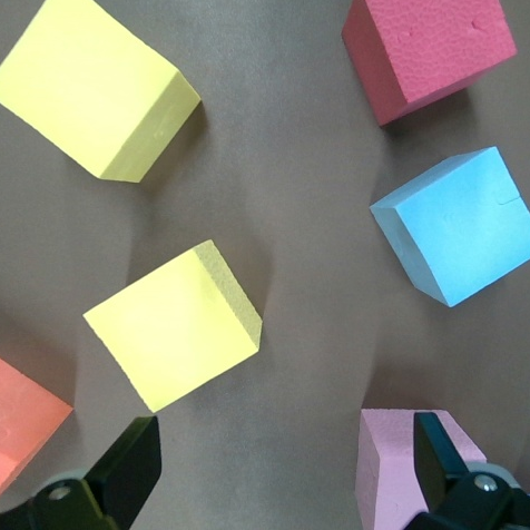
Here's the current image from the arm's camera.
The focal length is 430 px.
**According to the camera on the gripper, do we move up or down to point at the pink block at (418, 48)?
(A) down
(B) up**
(B)

**remaining gripper advance to the red block at (9, 415)?
(A) 6.6 centimetres
(B) 9.8 centimetres
(C) 4.4 centimetres**
(A)

**If I want the jaws centered on the yellow block at (101, 95) vertically in the wrist view, how far up or down do I go?
(A) up: 13.2 centimetres
(B) down: 13.2 centimetres**
(A)

**Is the separation between the blue block at (460, 228) and the tool tip below 5 centimetres?
(A) No
(B) Yes**
(A)

**Align with the yellow block at (101, 95): left or right?
(A) right
(B) left**
(B)

